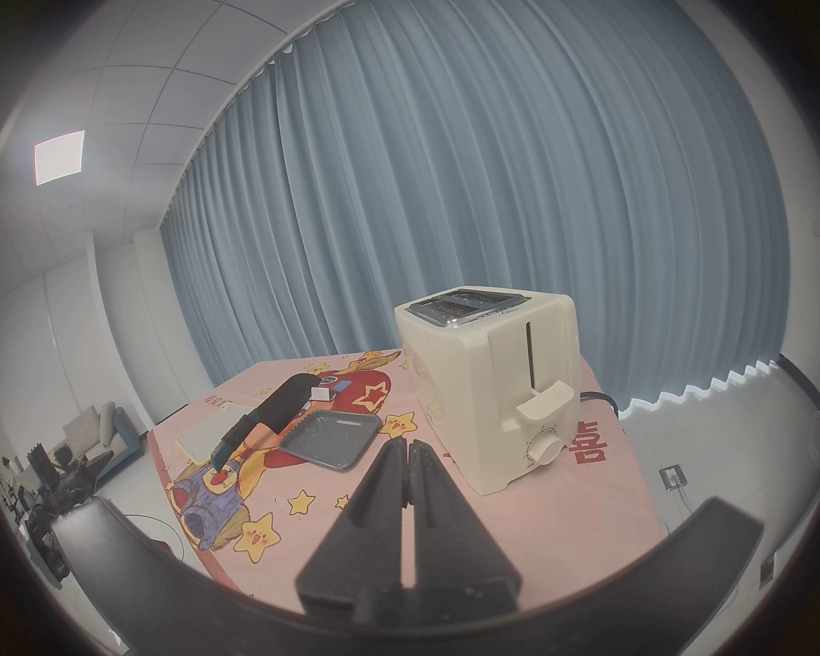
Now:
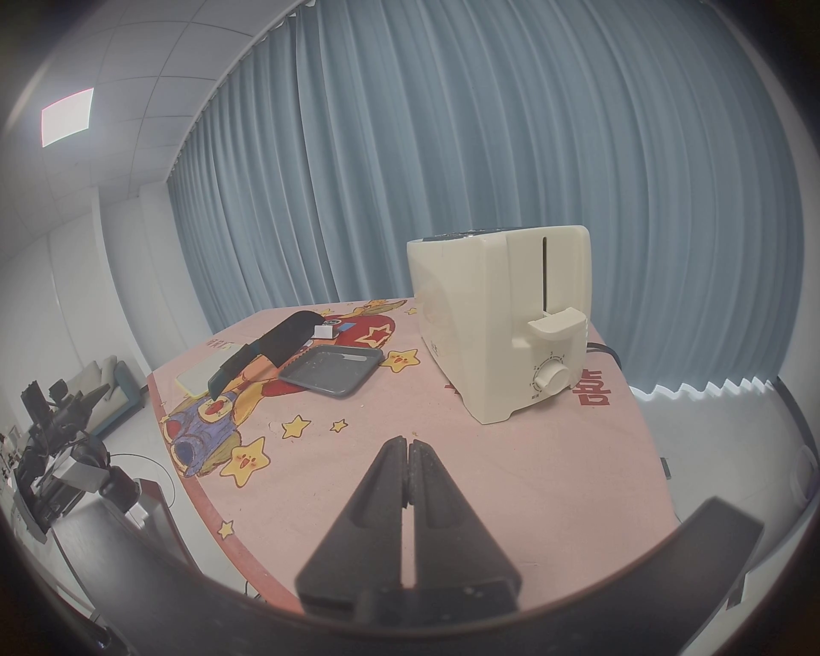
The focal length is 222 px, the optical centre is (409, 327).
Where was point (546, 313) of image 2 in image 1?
[534, 391]
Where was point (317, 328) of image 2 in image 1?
[313, 390]
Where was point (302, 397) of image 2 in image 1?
[305, 470]
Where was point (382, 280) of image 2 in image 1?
[376, 325]
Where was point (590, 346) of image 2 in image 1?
[583, 395]
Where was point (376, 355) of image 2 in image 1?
[374, 422]
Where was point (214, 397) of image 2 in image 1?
[218, 467]
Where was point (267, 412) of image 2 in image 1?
[271, 485]
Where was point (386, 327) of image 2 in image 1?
[382, 385]
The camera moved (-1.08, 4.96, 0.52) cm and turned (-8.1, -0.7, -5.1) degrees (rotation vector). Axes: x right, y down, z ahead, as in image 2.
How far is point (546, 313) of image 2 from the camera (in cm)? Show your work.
In image 1: (534, 391)
Lens distortion: too large to triangulate
Depth by eye ≈ 15.9 cm
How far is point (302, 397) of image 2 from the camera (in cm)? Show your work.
In image 1: (305, 470)
Lens distortion: too large to triangulate
Depth by eye ≈ 28.0 cm
